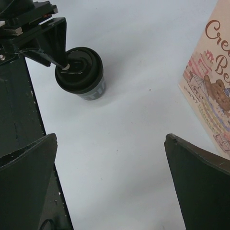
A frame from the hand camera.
Which one's further back, the black rail at x=9, y=119 or the lidded coffee cup at x=80, y=72? The black rail.
From where this photo was taken, how far away is the surface at x=61, y=89, in m? 0.432 m.
nearer the camera? the surface at x=202, y=138 or the surface at x=76, y=16 The surface at x=202, y=138.
Checking: how far is the black rail at x=9, y=119 from the lidded coffee cup at x=80, y=72, in m? 0.234 m.
depth from camera for the surface at x=12, y=136
I need it in m. 0.418 m.
How far is the surface at x=202, y=138 from the surface at x=139, y=73, in m? 0.185 m.
The surface at x=11, y=206 from the surface at x=61, y=89, distance, in m? 0.372 m.
